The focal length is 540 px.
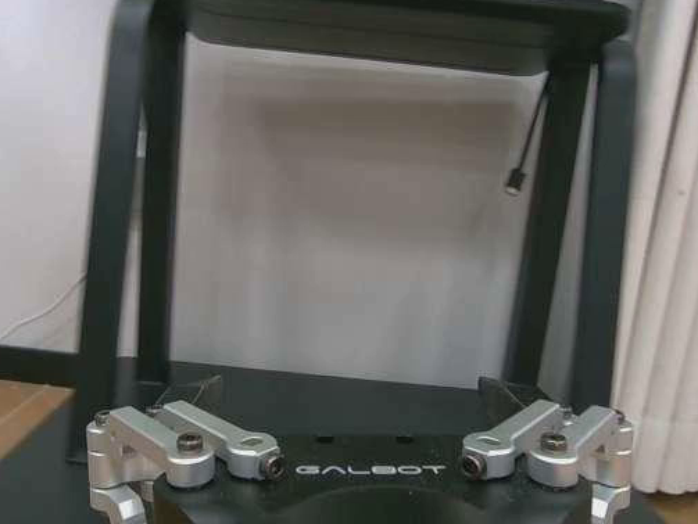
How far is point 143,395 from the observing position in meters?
0.71

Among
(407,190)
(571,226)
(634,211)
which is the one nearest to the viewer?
(634,211)

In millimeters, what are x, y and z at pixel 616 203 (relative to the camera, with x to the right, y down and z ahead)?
(279, -62, 578)

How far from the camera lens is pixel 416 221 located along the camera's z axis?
0.85m

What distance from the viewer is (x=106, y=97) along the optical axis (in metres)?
0.54

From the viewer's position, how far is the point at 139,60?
552 millimetres

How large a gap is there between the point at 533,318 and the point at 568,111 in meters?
0.28

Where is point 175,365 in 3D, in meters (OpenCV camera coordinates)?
(-0.269, 0.160, 0.831)

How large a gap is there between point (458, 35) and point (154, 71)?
369 millimetres

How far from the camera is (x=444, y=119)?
82.1 cm

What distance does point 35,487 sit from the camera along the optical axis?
0.51 meters

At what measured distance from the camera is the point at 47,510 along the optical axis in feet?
1.56

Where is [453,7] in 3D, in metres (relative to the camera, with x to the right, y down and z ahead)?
(0.098, -0.242, 0.520)

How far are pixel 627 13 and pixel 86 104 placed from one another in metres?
0.73

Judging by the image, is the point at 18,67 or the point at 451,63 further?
the point at 18,67

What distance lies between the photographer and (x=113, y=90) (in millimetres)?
547

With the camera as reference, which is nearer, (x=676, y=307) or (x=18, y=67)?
(x=676, y=307)

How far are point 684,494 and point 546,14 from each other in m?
0.70

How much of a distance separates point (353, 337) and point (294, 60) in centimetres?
43.8

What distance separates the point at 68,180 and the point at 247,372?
41.4 centimetres

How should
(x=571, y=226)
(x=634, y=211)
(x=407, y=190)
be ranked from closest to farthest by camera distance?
(x=634, y=211)
(x=571, y=226)
(x=407, y=190)

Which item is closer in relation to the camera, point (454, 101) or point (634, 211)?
point (634, 211)

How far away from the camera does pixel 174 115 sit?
700mm
